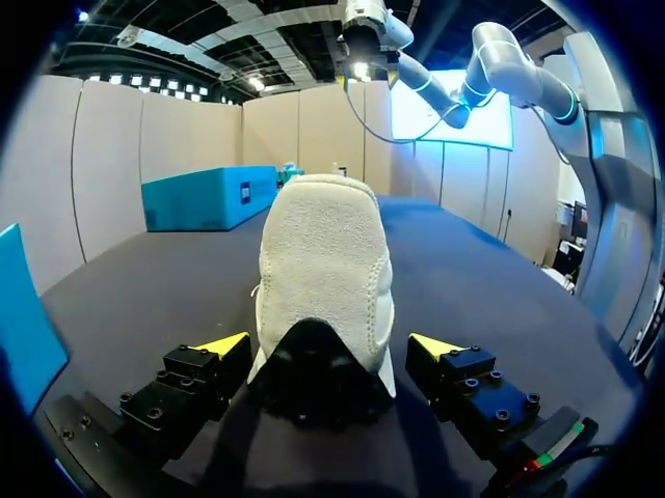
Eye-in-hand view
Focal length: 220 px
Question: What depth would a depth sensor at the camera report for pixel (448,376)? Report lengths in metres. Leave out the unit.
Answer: 0.06

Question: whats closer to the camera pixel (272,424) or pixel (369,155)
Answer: pixel (272,424)

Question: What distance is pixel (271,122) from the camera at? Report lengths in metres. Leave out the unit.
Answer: 2.29

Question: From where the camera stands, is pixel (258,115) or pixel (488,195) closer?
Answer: pixel (488,195)

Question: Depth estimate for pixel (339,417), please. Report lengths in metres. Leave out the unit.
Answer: 0.09

